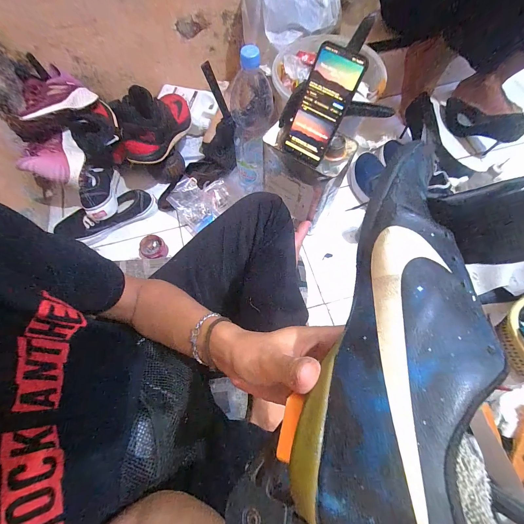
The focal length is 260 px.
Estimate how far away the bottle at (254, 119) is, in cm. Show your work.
Edges: (251, 44), (251, 193)
Real size across the view ≈ 32.9 cm
Size in the image = 193 − 44 = 149 px
Distance from the camera = focal length × real size ÷ size in the image = 260 × 32.9 ÷ 149 = 57.4 cm
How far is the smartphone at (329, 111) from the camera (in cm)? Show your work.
Edges: (346, 48), (300, 160)
Real size across the view ≈ 20.5 cm
Size in the image = √((346 − 300)² + (160 − 48)²) = 121 px
Distance from the camera = focal length × real size ÷ size in the image = 260 × 20.5 ÷ 121 = 44.0 cm
